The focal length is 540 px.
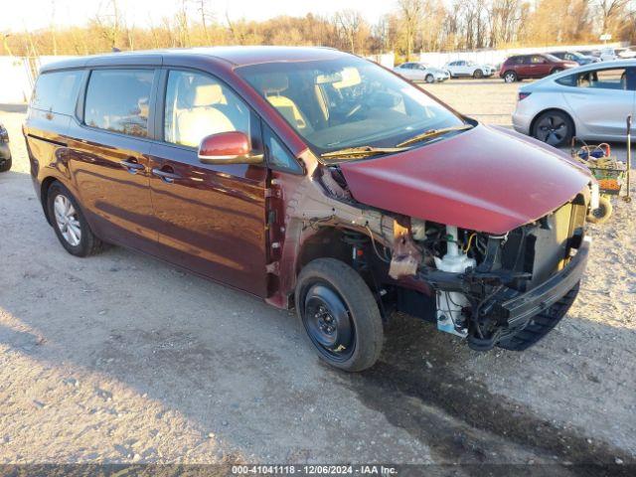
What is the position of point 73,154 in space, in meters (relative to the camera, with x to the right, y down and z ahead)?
(-2.25, -0.77, 4.98)

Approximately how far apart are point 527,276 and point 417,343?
1.17 meters

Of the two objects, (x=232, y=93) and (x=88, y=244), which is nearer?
(x=232, y=93)

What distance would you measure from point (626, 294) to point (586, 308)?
1.48 ft

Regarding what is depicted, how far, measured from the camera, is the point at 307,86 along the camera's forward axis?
12.5 feet

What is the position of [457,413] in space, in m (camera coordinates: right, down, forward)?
(0.79, 0.99, 3.07)

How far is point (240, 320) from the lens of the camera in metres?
4.21

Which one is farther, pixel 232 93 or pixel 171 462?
pixel 232 93

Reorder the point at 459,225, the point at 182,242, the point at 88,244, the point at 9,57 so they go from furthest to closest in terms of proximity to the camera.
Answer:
the point at 9,57 → the point at 88,244 → the point at 182,242 → the point at 459,225

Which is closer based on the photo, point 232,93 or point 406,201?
point 406,201

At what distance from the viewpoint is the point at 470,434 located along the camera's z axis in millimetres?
2898

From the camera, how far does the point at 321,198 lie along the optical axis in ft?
10.3

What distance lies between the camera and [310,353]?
12.2 feet

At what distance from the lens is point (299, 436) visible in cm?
293

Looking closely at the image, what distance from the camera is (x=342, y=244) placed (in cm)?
341

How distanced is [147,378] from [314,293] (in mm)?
1229

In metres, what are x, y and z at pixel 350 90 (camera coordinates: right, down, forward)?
(0.24, -1.08, 3.98)

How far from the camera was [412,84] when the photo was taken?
179 inches

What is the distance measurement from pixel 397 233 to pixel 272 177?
94 cm

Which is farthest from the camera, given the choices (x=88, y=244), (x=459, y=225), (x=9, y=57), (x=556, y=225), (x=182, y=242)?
(x=9, y=57)

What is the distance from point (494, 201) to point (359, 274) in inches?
35.5

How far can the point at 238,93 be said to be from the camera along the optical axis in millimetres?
3559

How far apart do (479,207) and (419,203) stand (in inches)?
11.7
